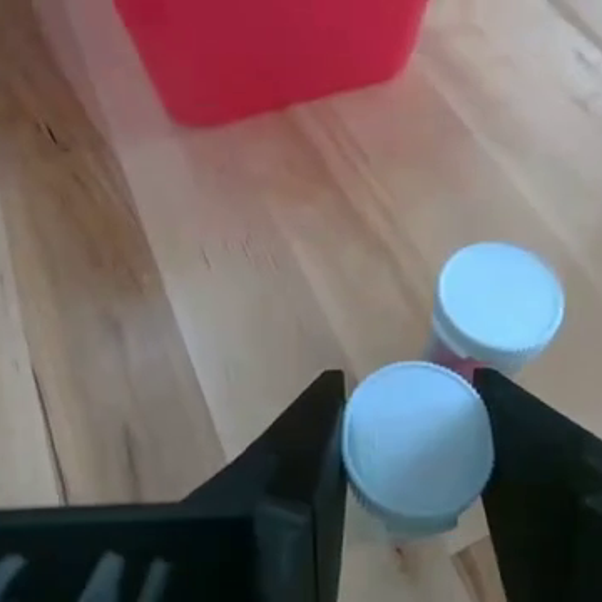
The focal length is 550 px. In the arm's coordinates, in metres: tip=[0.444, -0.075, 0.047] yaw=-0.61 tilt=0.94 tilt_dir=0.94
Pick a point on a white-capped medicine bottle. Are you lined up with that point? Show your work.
White-capped medicine bottle: at (418, 450)
Going straight down, the gripper lands at: (417, 394)
Gap right in the picture ≈ -0.002 m
Gap up in the picture ≈ -0.016 m
Picture right, in the arm's axes = (cos(yaw), sin(yaw)) = (cos(-0.61), sin(-0.61)) = (0.820, -0.573)
Picture up, in the arm's axes = (-sin(yaw), cos(yaw)) = (0.573, 0.820)
Move = gap right · picture right + gap up · picture up = -0.002 · (0.820, -0.573) + (-0.016) · (0.573, 0.820) = (-0.011, -0.012) m
Goal = tip + move = (0.444, -0.075) + (-0.011, -0.012) = (0.433, -0.087) m
Length of the move = √((-0.011)² + (-0.012)²) = 0.016 m
Lined up (within 0.02 m)? 0.016 < 0.02, so yes
